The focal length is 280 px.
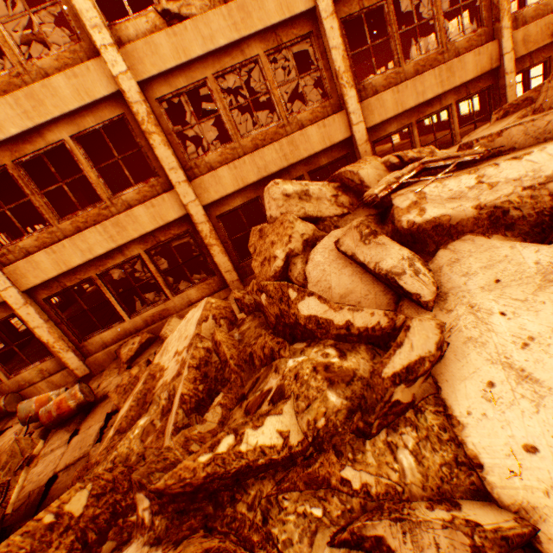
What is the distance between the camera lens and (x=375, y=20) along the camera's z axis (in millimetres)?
10742

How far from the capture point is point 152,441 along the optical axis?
3.88 meters

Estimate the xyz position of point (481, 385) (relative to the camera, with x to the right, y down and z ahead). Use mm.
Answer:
(2071, 1103, 2791)

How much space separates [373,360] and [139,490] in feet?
8.48

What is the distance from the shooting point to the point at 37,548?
8.68 ft

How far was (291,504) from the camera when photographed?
2471mm

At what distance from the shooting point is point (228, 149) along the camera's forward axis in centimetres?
723

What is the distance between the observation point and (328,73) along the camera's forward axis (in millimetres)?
7230

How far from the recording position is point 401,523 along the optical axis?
2131mm

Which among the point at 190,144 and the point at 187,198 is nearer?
the point at 187,198

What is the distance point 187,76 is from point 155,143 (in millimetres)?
1748

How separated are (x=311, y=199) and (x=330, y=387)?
4525 millimetres

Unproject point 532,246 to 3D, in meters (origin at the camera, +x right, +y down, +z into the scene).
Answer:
(3.25, -0.38, 3.51)

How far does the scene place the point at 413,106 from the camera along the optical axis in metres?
7.89

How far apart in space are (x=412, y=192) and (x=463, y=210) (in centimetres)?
87

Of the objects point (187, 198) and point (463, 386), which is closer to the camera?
point (463, 386)

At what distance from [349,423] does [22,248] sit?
8.38 m

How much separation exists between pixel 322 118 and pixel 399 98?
229 centimetres

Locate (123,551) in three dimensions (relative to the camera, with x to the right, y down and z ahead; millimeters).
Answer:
(-1305, 2354, 2365)

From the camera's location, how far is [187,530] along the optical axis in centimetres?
222

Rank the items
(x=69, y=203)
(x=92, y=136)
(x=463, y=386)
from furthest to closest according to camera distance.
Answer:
(x=69, y=203) → (x=92, y=136) → (x=463, y=386)

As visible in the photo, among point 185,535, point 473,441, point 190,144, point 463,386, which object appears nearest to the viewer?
point 185,535

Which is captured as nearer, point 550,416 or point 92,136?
point 550,416
